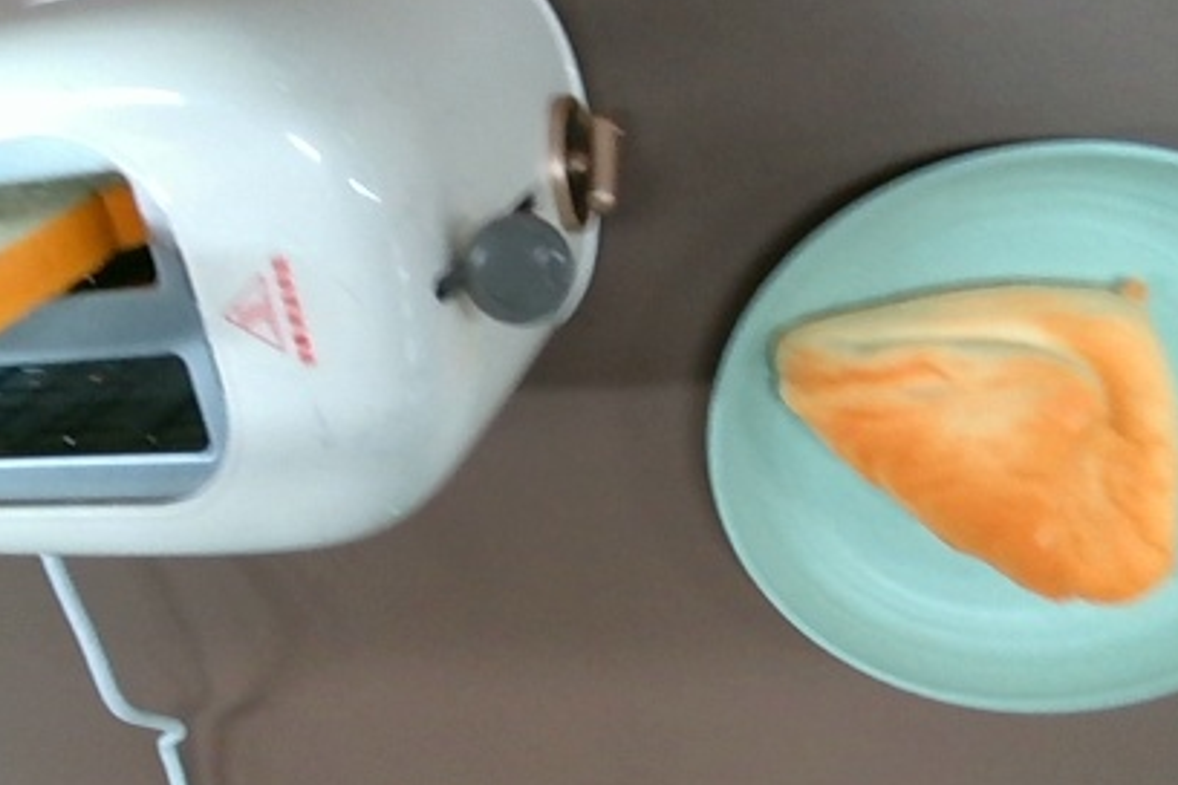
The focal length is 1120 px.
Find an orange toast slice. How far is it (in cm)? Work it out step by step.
Location: (1011, 408)
Opposite edges: (978, 290), (978, 555)
Span in pixels = 555 - 290 = 265 px
Physical span ≈ 8.2 cm
Distance from the camera = focal length * physical span / span in pixels = 1120 * 8.2 / 265 = 34.7 cm
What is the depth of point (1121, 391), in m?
0.323
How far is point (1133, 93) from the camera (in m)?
0.314
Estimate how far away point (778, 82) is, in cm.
33.8
